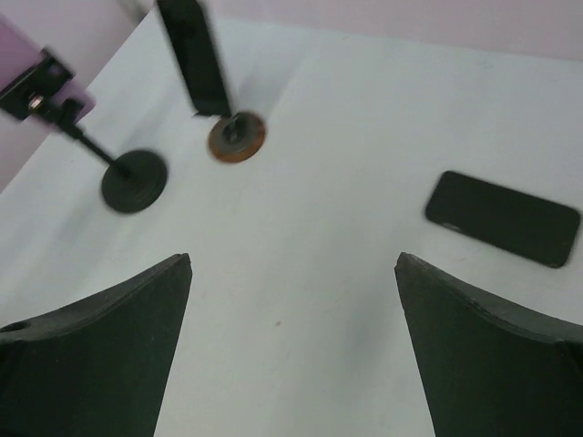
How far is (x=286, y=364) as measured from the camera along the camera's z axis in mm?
384

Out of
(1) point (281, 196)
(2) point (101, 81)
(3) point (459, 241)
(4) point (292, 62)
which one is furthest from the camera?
(2) point (101, 81)

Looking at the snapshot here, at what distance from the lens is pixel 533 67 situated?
45.5 cm

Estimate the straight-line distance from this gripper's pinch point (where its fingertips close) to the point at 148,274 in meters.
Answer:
0.057

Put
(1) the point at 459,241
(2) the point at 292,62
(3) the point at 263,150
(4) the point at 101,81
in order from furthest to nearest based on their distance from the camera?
(4) the point at 101,81, (2) the point at 292,62, (3) the point at 263,150, (1) the point at 459,241

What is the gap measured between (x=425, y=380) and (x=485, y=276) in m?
0.292

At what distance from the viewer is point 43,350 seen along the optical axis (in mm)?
64

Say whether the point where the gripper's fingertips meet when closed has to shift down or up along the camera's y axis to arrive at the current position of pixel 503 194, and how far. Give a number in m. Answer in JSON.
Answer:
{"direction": "up", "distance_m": 0.047}

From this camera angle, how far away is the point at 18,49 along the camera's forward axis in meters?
0.379

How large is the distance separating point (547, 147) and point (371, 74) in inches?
9.80

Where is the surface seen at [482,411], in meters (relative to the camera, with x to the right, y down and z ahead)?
(0.044, 0.045, 0.083)

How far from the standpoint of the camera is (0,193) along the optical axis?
0.649m

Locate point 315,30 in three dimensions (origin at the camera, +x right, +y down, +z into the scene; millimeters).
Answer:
(33, -318, 590)

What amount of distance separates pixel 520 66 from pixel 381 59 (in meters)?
0.184

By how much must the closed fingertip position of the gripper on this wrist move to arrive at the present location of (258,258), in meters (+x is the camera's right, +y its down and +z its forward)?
(-0.045, 0.029, 0.295)

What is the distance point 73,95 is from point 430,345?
1.612ft

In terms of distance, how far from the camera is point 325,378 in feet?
1.208

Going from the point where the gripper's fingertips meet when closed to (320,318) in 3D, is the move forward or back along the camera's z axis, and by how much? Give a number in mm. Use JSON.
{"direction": "forward", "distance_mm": 245}

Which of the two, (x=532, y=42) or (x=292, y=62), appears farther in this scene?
(x=292, y=62)

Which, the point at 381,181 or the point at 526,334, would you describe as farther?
the point at 381,181

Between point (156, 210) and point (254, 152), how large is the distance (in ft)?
0.546

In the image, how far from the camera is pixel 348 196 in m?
0.447

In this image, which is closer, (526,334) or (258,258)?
(526,334)

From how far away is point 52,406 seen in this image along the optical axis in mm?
68

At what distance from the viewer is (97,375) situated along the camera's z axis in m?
0.081

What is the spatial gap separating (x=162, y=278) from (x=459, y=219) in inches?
14.10

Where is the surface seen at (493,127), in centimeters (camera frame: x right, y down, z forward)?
(24.4, -11.6, 43.6)
